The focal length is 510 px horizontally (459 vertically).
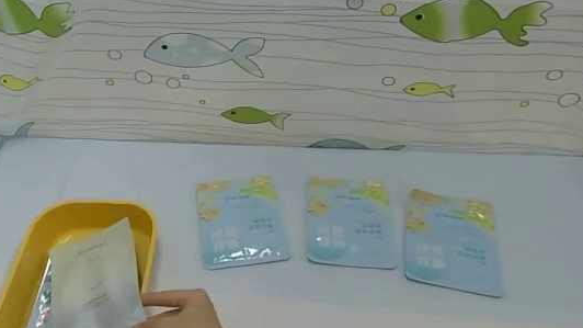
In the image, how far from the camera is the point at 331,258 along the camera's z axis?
699 mm

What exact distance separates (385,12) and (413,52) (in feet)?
0.261

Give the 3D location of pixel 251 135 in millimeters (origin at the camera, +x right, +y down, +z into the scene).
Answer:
(-64, -50, 824)

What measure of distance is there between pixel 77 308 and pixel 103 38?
0.370m

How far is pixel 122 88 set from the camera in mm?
738

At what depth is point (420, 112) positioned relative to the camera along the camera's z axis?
778 millimetres

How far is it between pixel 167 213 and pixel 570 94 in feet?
1.942

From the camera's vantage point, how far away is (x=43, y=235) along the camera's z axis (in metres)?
0.631

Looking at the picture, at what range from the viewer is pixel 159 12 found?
2.036 ft

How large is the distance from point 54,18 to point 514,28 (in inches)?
22.68

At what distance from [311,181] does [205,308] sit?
30.5cm

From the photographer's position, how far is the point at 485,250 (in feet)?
2.398

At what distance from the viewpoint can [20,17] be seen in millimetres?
597

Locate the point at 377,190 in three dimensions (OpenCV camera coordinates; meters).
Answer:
(0.121, 0.040, 0.776)

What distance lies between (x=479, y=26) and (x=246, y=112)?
1.121 ft

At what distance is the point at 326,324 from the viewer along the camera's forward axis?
25.28 inches

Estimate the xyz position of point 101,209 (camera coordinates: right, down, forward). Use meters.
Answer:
(-0.243, 0.066, 0.650)

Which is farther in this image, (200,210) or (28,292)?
(200,210)

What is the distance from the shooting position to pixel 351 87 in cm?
73.2
